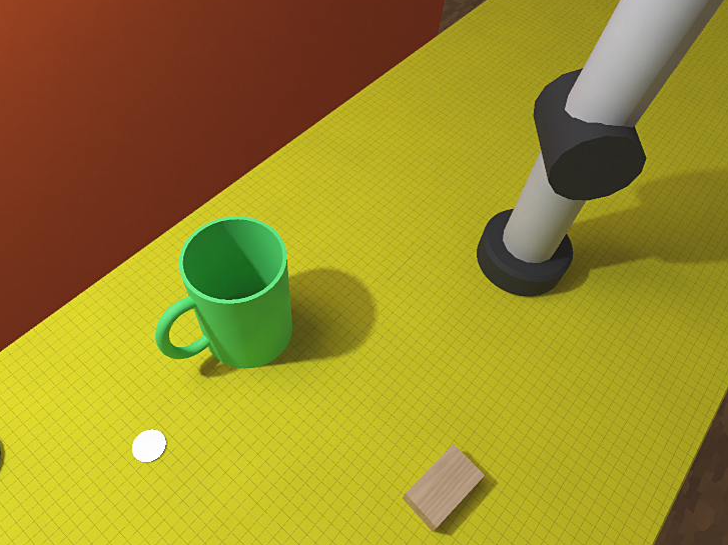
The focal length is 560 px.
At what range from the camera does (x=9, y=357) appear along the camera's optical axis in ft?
1.572

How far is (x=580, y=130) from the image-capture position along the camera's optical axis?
1.285 feet

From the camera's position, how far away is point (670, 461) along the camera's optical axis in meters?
0.470

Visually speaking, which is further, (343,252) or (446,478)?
(343,252)

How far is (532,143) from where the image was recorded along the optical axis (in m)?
0.672

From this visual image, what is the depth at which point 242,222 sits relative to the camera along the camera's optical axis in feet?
1.437

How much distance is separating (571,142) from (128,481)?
41.6 cm

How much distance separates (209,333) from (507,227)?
290 mm

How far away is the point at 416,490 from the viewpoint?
1.392ft

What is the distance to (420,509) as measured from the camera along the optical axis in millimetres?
417

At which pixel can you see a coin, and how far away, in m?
(149, 446), 0.445 m

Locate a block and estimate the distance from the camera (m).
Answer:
(443, 487), 0.427 m

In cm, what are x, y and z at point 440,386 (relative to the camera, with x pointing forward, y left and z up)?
(49.2, -6.7, -10.1)

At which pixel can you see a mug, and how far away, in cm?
(233, 274), 49.7 cm

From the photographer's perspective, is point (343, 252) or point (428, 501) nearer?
point (428, 501)

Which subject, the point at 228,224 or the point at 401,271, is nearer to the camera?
the point at 228,224

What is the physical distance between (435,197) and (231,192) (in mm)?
220

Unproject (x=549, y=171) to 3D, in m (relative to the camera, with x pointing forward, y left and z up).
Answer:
(0.413, -0.138, 0.075)

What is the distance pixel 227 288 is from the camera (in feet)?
1.670

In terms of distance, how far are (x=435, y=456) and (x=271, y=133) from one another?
2.712ft
